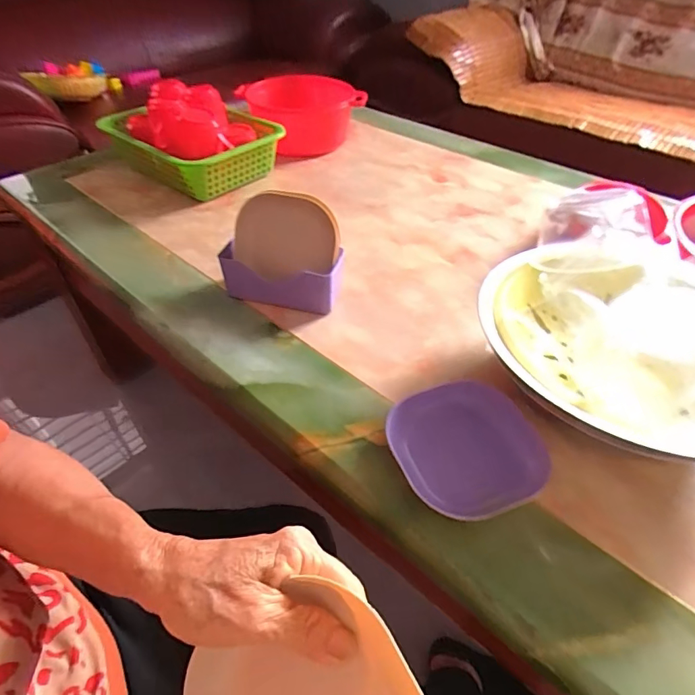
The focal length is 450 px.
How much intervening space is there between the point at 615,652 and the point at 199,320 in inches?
19.77

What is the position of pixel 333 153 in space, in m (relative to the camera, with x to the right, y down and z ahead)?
(-0.029, -0.401, 0.932)

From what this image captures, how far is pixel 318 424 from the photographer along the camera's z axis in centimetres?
44.3

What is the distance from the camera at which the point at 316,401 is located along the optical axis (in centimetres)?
46.1

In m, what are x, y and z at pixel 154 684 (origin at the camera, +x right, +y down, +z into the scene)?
(-0.170, 0.296, 0.396)

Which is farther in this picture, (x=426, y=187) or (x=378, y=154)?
(x=378, y=154)

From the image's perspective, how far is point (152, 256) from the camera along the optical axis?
0.67 meters

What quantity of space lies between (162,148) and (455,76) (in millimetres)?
1068

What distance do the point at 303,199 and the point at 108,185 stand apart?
0.51 metres

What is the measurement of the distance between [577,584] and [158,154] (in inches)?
31.00

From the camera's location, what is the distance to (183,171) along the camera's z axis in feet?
2.37

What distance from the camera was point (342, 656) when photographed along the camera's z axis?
22.6 cm

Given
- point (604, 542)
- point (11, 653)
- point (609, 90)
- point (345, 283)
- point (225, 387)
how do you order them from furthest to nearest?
point (609, 90), point (345, 283), point (225, 387), point (604, 542), point (11, 653)

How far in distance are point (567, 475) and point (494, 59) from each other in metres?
1.57

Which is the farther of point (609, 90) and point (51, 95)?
point (609, 90)

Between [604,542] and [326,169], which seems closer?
[604,542]

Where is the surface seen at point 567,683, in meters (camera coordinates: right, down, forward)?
(0.150, 0.230, 0.308)

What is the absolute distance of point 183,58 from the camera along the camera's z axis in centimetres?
179.1

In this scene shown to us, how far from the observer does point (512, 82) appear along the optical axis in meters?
1.51

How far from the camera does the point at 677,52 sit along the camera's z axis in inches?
55.09

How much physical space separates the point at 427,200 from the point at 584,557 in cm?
59.5

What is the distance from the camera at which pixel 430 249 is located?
668mm

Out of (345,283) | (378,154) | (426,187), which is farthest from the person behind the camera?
(378,154)
